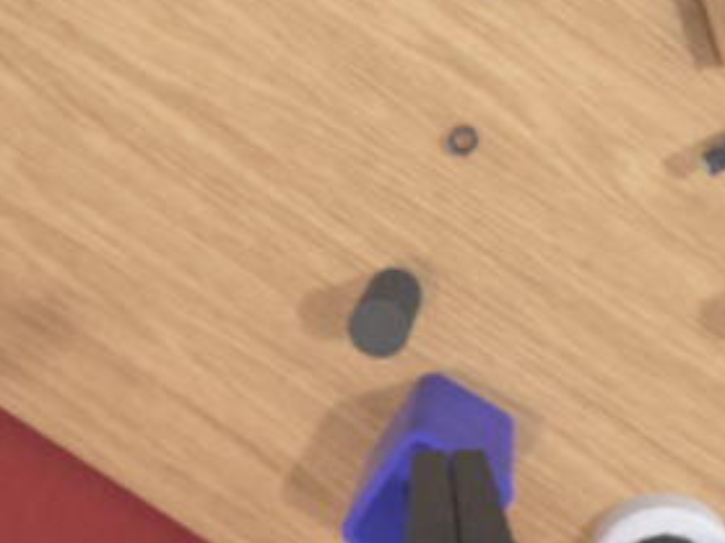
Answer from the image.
How far is the spot at pixel column 578, row 505 located from the bin at column 443, row 427 in cm? Write numbers in words.

fourteen centimetres

What's the z-distance of the nut at column 471, row 146 from the camera in cm? Write numbers in words.

forty-seven centimetres

26 centimetres — is the bin at column 443, row 427 closer than that to the camera? Reply YES or NO.

NO

How far apart, point to point, are the nut at column 471, row 146 and the spot at pixel column 16, row 94 in cm? Write numbers in words.

twenty-nine centimetres

How far back from the lens is the cylinder at column 385, row 313 in cm? Write numbers in words.

forty-six centimetres

